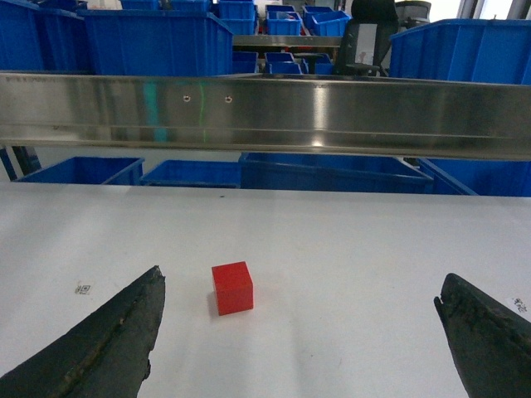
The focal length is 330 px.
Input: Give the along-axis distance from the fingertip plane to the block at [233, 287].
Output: Roughly 0.159m.
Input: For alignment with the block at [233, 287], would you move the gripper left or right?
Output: The answer is left.
